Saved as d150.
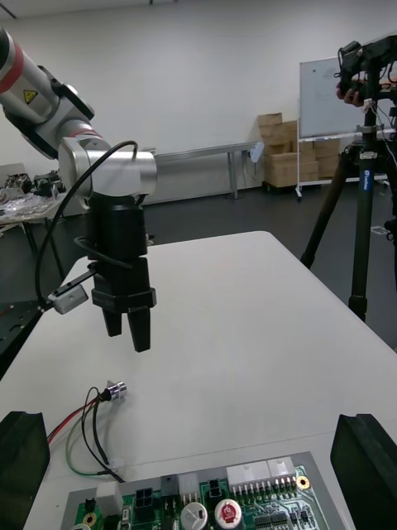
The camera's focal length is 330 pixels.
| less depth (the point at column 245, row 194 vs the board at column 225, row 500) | The board at column 225, row 500. |
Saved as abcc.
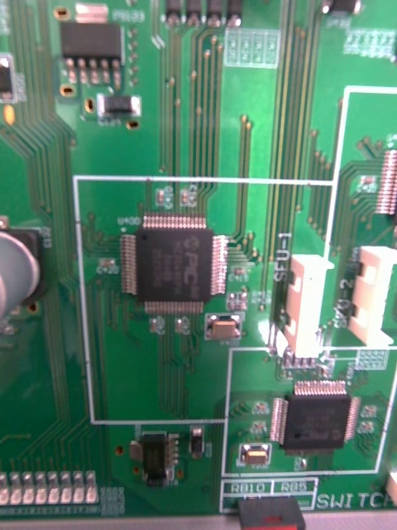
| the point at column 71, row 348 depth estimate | 0.046m. |
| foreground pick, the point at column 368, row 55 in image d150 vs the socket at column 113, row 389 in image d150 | The socket at column 113, row 389 in image d150. |
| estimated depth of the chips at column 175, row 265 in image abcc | 0.043m. |
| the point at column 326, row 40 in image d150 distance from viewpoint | 4.752m. |
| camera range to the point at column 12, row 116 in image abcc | 0.038m. |
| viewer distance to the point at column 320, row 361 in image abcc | 0.049m. |
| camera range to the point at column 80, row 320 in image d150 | 0.788m. |
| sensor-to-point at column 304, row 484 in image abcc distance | 0.055m. |
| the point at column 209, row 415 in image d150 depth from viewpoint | 0.477m. |
